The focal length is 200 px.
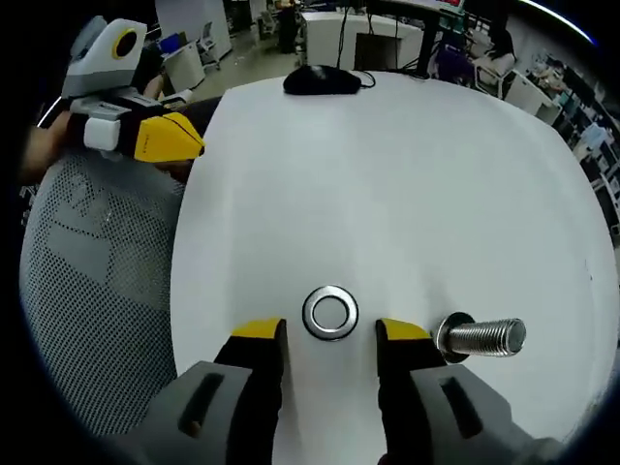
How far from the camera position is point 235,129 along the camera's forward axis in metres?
0.219

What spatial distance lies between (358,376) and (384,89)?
363 millimetres

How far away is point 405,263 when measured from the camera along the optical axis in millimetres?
141

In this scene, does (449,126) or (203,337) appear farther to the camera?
(449,126)

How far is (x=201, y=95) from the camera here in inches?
80.51

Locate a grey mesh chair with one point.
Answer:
[92,300]

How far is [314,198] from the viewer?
0.547 ft

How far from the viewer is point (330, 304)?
130 millimetres

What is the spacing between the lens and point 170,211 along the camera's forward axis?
169 mm

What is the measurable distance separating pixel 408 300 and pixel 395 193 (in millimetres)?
90

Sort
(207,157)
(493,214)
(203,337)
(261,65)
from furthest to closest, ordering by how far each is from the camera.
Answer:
(261,65)
(207,157)
(493,214)
(203,337)

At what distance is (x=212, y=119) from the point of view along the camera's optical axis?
0.238m

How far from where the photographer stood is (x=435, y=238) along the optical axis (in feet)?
0.486

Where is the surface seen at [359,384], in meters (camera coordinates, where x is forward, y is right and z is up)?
(0.106, 0.024, -0.100)

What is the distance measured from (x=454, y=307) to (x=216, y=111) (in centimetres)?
38.3

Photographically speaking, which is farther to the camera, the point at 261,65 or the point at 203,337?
the point at 261,65

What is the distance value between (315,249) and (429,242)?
3.56 inches

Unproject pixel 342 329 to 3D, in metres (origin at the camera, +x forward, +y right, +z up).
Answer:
(0.122, 0.013, -0.064)
